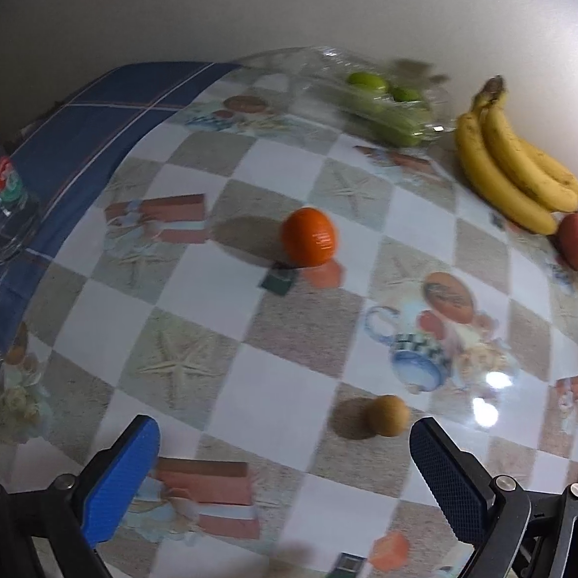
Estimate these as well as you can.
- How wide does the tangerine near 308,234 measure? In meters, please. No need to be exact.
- 0.04 meters.
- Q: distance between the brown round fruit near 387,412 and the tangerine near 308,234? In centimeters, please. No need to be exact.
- 12 centimeters.
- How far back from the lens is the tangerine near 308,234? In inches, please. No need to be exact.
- 7 inches.
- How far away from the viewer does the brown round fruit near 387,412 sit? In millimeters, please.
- 162 millimeters.
